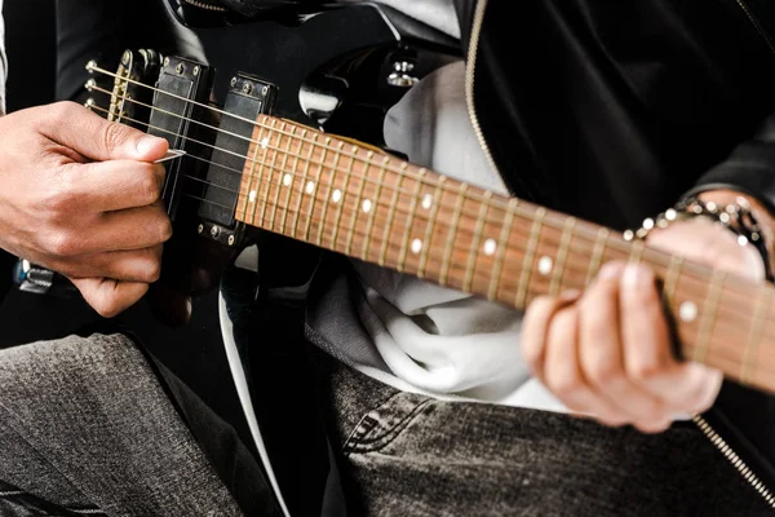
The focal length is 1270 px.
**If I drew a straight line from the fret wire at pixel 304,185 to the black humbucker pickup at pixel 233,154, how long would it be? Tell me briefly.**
Best guess: 6.2 centimeters.

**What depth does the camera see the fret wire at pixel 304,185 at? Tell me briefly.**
64.1 centimeters from the camera.

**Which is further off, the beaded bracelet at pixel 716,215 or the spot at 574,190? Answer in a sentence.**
The spot at 574,190 sits farther back.

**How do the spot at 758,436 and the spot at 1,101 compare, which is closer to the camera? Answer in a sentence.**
It looks like the spot at 758,436 is nearer.

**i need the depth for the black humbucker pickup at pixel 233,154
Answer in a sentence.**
The black humbucker pickup at pixel 233,154 sits about 68.3 centimeters away.

